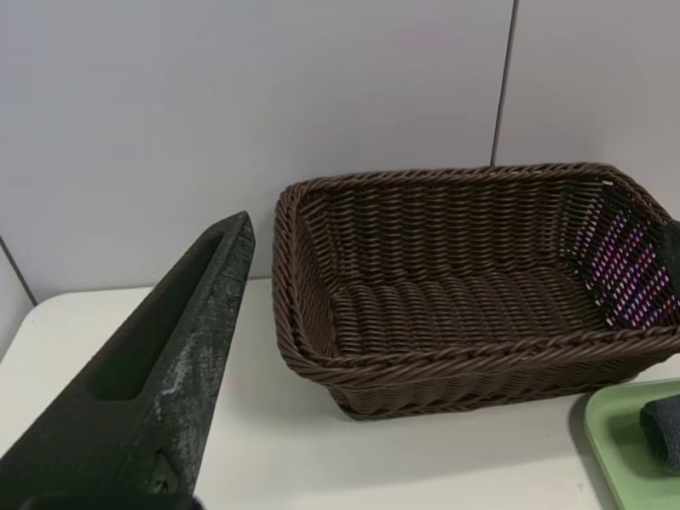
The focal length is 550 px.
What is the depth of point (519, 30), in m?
0.400
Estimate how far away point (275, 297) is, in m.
0.340
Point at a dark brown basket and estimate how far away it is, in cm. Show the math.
Pixel: (472, 291)
Edge pixels: (470, 169), (492, 403)
Apparent size = sqrt((492 - 470)^2 + (403 - 169)^2) = 235 px
Actual size ≈ 18.7 cm
Distance = focal length * actual size / apparent size = 550 * 18.7 / 235 = 43.8 cm
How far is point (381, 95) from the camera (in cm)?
41.4
